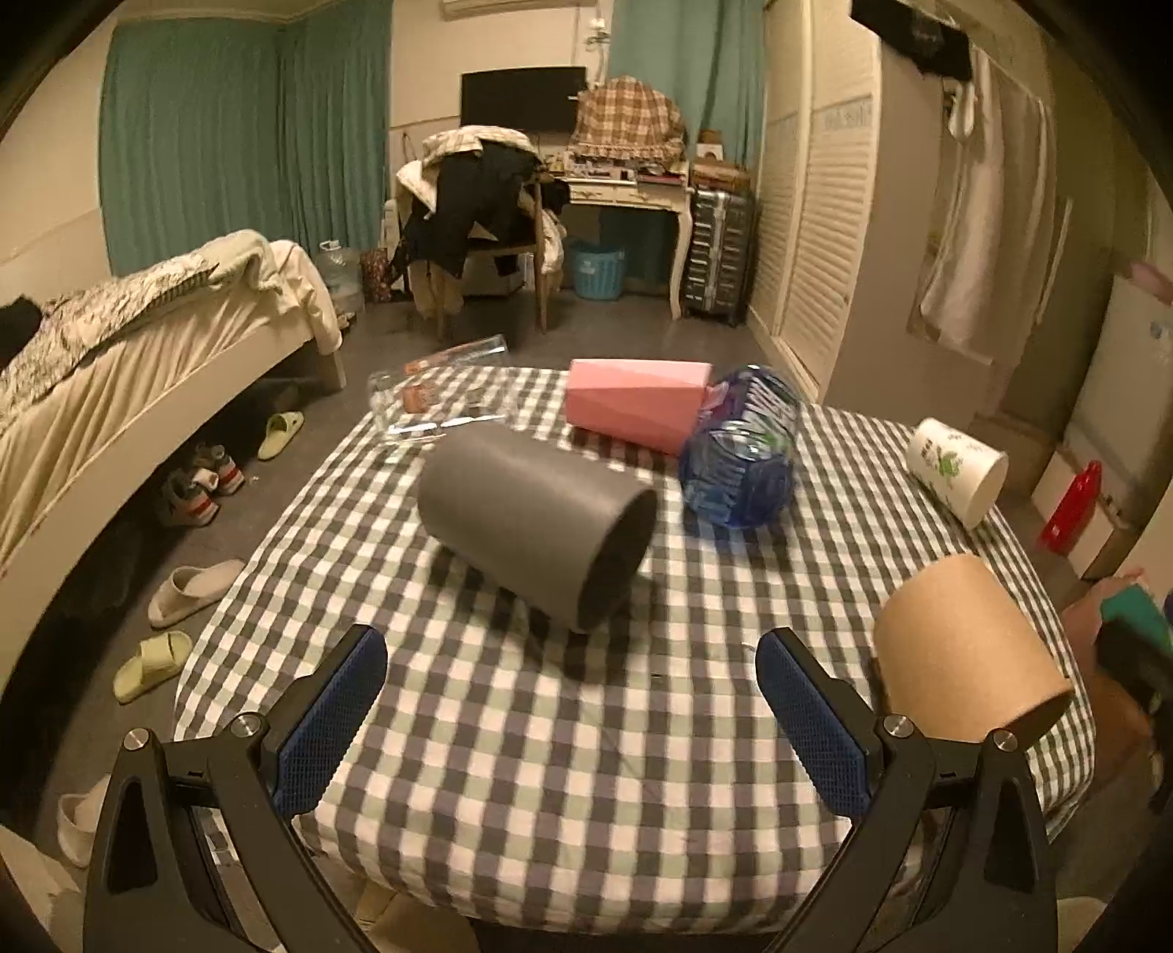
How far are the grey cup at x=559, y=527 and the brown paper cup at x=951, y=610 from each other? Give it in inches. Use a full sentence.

distance from the grey cup at x=559, y=527 to the brown paper cup at x=951, y=610 is roughly 6.6 inches

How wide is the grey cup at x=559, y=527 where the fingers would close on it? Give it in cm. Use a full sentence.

The grey cup at x=559, y=527 measures 6.3 centimeters across.

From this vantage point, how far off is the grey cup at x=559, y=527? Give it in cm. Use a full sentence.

The camera is separated from the grey cup at x=559, y=527 by 16.8 centimeters.

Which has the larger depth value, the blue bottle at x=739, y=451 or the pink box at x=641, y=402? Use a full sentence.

Given the blue bottle at x=739, y=451 and the pink box at x=641, y=402, the farther one from the lens is the pink box.

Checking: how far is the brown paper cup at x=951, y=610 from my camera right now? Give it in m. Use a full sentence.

The depth of the brown paper cup at x=951, y=610 is 0.132 meters.

